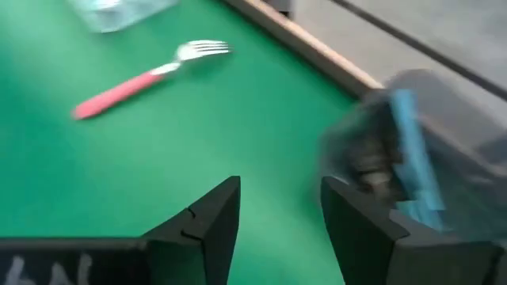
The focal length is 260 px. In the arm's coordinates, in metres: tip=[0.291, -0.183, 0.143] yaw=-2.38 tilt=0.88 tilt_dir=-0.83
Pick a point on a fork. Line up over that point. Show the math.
Fork: at (146, 79)
Where the gripper would land: (260, 242)
Gap right in the picture ≈ -0.131 m
Gap up in the picture ≈ 0.172 m
Picture right, in the arm's axes = (cos(yaw), sin(yaw)) = (cos(-2.38), sin(-2.38)) = (-0.724, -0.690)
Picture up, in the arm's axes = (-sin(yaw), cos(yaw)) = (0.690, -0.724)
Move = gap right · picture right + gap up · picture up = -0.131 · (-0.724, -0.690) + 0.172 · (0.690, -0.724) = (0.214, -0.034) m
Goal = tip + move = (0.291, -0.183) + (0.214, -0.034) = (0.505, -0.217) m
Distance to move = √(0.214² + (-0.034)²) = 0.217 m
Lined up before the move (within 0.02 m)? 0.217 ≥ 0.02, so no
